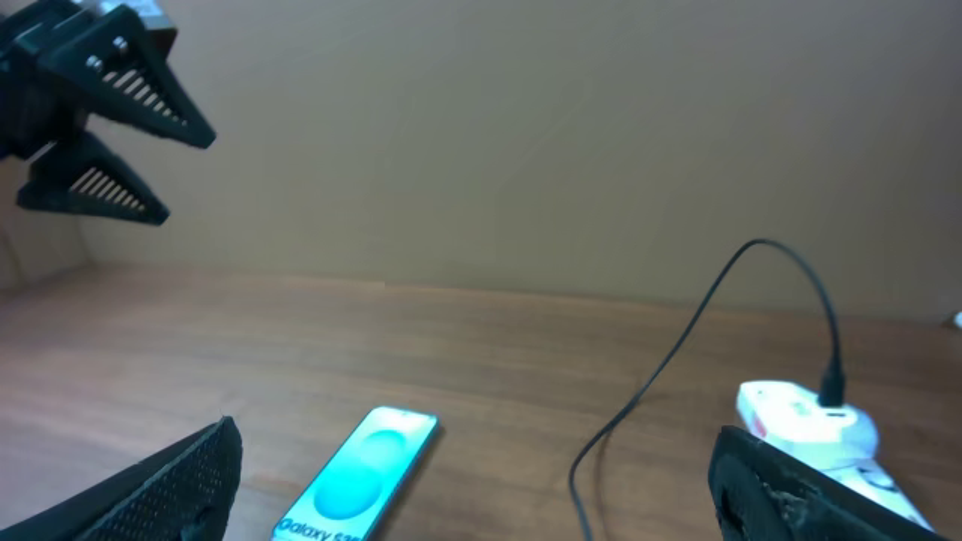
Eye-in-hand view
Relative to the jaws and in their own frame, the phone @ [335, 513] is ten centimetres left, twenty-three centimetres down and seventeen centimetres forward.
